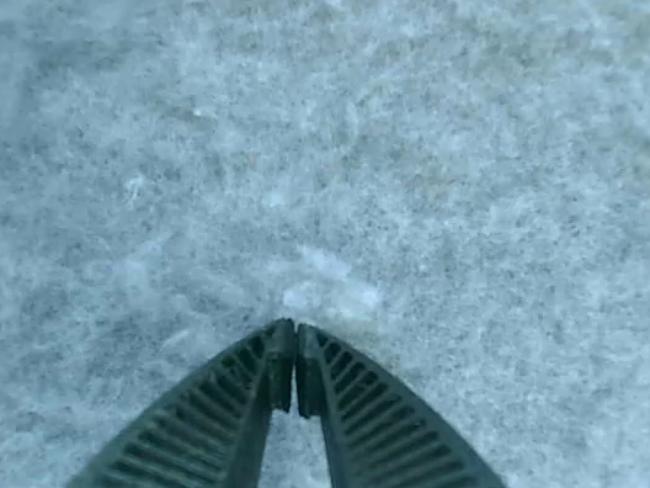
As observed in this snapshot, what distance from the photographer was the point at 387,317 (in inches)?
5.42

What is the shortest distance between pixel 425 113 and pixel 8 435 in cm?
13.2

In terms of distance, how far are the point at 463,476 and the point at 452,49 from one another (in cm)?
10.6

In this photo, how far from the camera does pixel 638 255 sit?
13.6 centimetres

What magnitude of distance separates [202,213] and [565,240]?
3.62 inches

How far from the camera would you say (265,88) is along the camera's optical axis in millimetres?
146

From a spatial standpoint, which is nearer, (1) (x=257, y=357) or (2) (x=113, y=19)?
(1) (x=257, y=357)

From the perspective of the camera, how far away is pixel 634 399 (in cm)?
13.2

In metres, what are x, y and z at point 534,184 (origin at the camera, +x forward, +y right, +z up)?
(0.140, 0.053, 0.015)

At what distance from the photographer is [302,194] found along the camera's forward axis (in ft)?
0.47

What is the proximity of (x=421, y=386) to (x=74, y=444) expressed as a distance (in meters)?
0.09

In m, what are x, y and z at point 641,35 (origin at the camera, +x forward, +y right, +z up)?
(0.142, 0.082, 0.054)

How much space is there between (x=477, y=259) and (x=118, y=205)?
0.304ft

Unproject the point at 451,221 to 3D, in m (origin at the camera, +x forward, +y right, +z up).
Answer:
(0.140, 0.032, 0.006)

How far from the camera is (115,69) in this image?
149 millimetres

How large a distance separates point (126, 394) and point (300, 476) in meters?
0.05

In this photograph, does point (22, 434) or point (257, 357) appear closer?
point (257, 357)

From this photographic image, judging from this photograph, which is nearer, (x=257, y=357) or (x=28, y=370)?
(x=257, y=357)

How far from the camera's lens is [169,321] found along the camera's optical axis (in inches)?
5.53

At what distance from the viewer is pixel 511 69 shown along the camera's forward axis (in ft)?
0.47

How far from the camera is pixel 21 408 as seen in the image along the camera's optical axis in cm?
14.0
